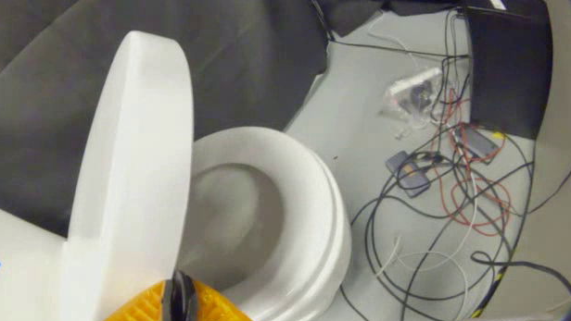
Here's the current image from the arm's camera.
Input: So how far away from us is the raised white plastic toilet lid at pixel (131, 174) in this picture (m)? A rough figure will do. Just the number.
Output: 0.11
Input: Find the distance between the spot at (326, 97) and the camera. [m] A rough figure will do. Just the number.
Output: 0.96
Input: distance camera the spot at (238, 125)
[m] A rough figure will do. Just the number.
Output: 0.84
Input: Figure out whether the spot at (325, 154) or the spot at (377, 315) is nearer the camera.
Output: spot at (377, 315)
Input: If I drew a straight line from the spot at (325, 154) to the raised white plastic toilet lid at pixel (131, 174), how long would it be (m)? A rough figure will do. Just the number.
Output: 0.73
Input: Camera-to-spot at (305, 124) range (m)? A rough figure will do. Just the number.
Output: 0.93
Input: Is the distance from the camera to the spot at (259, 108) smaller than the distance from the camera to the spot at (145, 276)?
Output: No
